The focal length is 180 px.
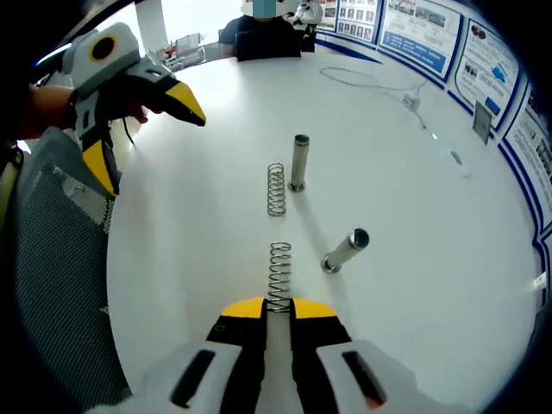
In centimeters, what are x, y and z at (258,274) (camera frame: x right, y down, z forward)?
(-1.6, 4.7, 13.3)

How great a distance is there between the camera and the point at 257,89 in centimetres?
29.3

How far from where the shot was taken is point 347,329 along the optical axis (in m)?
0.111

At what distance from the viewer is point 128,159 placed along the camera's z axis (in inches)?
8.01

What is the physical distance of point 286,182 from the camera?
0.176 metres

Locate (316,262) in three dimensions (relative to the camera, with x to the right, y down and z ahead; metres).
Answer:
(0.030, 0.039, 0.138)

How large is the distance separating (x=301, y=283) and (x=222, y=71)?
1.811 ft

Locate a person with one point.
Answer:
(260,29)

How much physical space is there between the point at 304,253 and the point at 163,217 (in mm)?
139

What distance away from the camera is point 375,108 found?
27.5 centimetres

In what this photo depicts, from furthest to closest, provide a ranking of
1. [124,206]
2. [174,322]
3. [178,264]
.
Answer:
[124,206] > [178,264] > [174,322]

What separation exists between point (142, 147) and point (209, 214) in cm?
19.2

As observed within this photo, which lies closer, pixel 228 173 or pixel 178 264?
pixel 178 264

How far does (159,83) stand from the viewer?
0.098 m

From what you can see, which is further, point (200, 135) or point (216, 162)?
point (200, 135)

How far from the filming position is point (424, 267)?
132 millimetres

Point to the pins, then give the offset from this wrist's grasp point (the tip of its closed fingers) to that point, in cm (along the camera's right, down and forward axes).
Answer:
(299,160), offset (1.2, -10.3, 1.2)

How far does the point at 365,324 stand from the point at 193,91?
1.605 ft

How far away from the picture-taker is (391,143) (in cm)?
21.9
